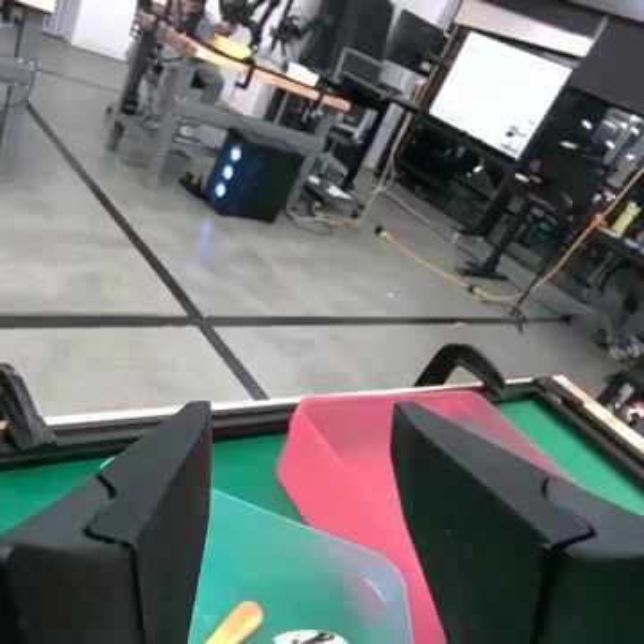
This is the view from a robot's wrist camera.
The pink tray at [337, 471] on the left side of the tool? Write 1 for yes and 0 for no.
0
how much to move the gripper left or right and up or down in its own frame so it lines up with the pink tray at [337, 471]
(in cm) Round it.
Right 5 cm; down 18 cm.
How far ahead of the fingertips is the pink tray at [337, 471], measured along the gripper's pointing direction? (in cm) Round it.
Approx. 26 cm.
